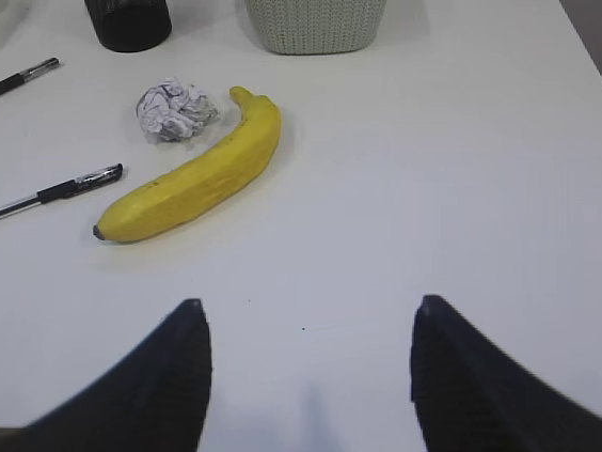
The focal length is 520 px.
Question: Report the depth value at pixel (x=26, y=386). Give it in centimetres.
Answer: 34.4

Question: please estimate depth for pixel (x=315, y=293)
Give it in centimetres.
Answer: 37.4

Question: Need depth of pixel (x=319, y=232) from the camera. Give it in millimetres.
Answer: 405

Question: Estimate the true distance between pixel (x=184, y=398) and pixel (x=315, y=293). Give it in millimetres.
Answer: 277

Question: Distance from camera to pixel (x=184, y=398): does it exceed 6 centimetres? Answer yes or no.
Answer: Yes.

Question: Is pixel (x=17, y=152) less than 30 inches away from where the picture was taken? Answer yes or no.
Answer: Yes.

